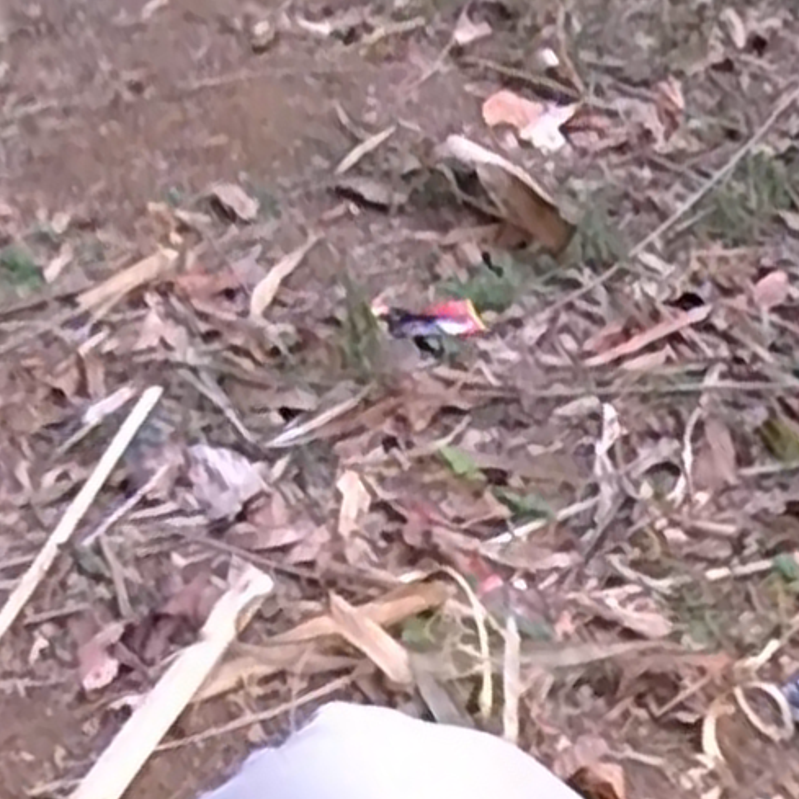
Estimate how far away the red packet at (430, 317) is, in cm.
141.1
